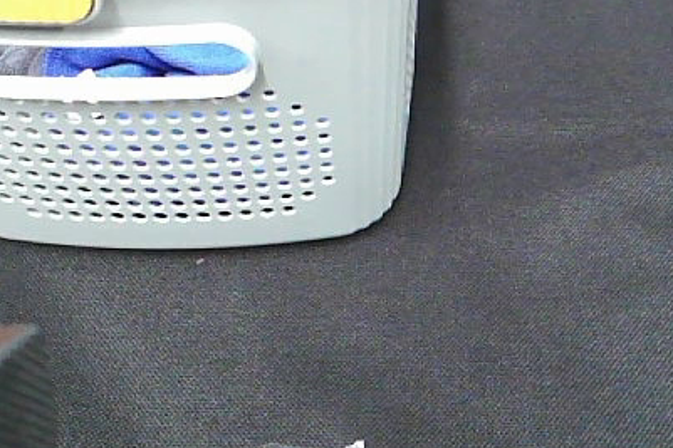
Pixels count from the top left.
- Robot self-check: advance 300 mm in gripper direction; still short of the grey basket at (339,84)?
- nope
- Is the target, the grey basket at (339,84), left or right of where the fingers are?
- Left for the grey basket at (339,84).
